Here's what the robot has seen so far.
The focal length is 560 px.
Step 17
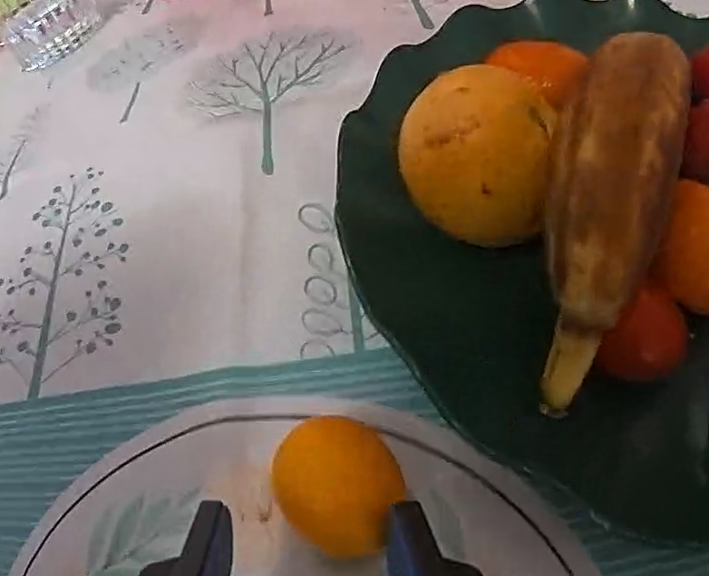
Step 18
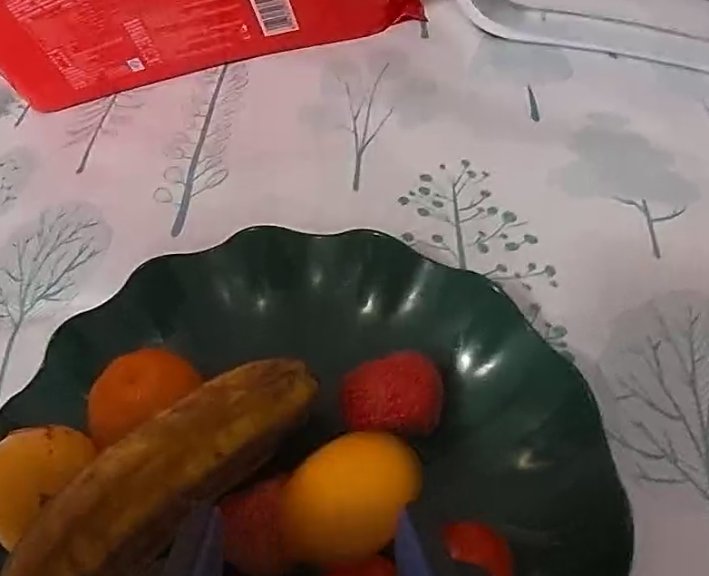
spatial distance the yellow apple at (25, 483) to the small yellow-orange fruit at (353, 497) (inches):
4.1
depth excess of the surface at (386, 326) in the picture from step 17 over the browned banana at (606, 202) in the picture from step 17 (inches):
1.3
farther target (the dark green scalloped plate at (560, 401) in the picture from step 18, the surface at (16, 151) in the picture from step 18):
surface at (16, 151) in the picture from step 18
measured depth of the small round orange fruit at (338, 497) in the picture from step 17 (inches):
4.7
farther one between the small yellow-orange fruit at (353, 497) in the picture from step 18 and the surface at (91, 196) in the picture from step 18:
surface at (91, 196) in the picture from step 18
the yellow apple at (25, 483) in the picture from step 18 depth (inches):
5.7
